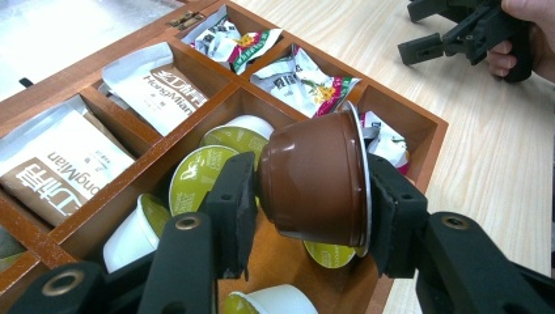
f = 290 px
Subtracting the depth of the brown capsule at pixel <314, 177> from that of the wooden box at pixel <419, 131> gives 5 inches.
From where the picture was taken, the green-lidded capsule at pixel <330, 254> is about 6 inches away.
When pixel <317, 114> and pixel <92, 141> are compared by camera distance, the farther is pixel <317, 114>.
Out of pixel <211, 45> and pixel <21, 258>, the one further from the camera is pixel <211, 45>.
